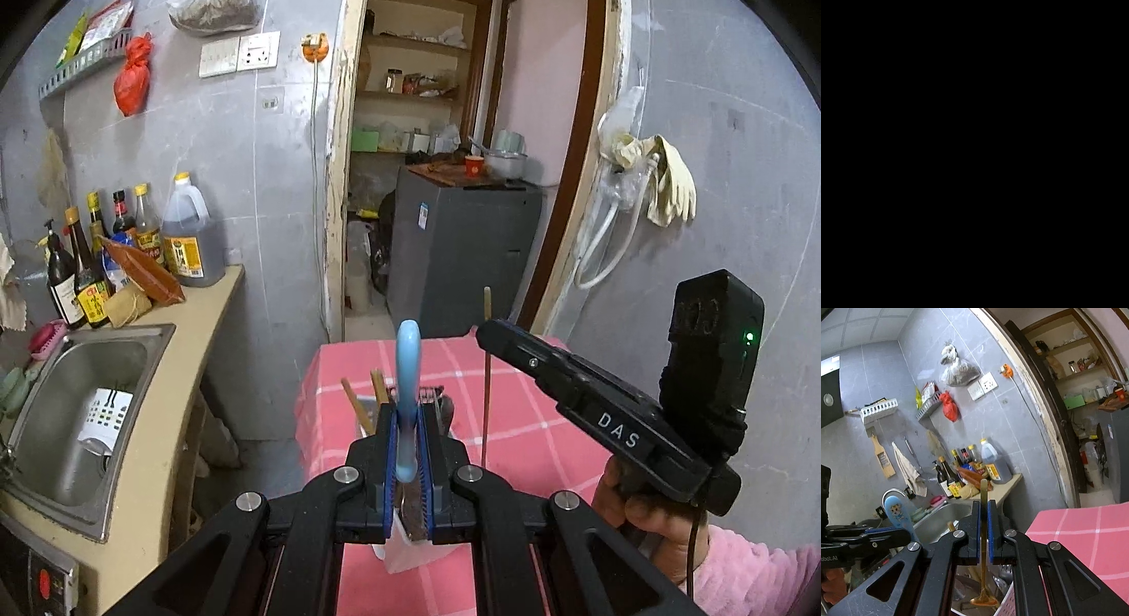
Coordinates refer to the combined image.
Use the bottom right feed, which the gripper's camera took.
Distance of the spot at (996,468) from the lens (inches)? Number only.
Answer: 28.8
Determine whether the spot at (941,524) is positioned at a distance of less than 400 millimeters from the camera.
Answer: No
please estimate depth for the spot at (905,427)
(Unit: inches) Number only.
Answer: 36.6
